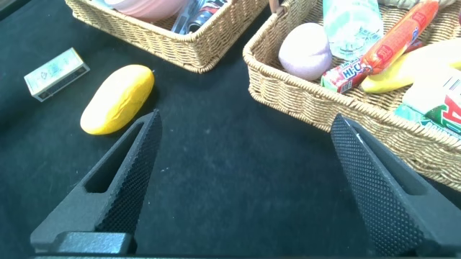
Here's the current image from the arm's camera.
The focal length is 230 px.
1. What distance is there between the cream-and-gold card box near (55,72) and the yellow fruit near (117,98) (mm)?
180 mm
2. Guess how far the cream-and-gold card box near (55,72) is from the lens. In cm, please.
39.3 cm
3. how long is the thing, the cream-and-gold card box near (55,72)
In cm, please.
9.8 cm
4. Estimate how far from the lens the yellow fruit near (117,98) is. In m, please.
0.307 m
